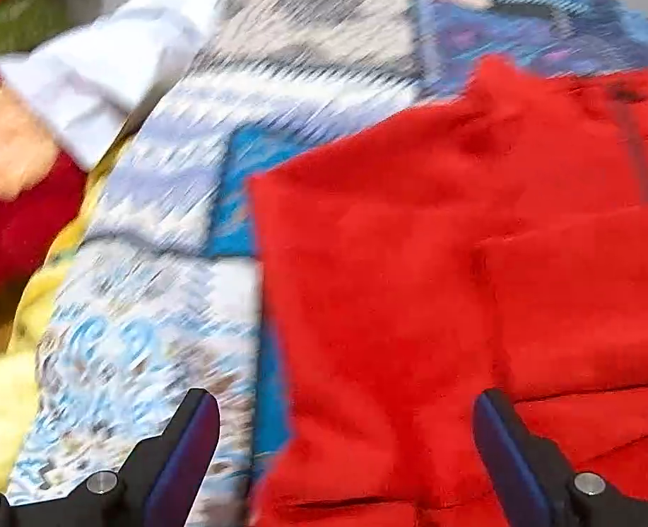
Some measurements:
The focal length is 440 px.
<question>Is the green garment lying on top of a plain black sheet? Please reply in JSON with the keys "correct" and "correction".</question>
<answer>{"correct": false, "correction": "The garment is red, and it lies on a patterned patchwork cloth with blue, white and grey areas."}</answer>
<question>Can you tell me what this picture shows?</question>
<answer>A red garment lies on a patterned patchwork cloth, with white, yellow and dark red fabric off to the left and two dark gripper fingers at the bottom.</answer>
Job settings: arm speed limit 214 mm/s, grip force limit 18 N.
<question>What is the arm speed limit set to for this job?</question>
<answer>The arm speed limit is 214 mm/s.</answer>
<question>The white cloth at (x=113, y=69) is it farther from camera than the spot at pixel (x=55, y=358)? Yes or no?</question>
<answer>Yes</answer>
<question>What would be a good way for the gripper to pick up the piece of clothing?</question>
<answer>Pinch a fold or edge of the fabric gently and lift slowly so it doesn't snag the cloth beneath.</answer>
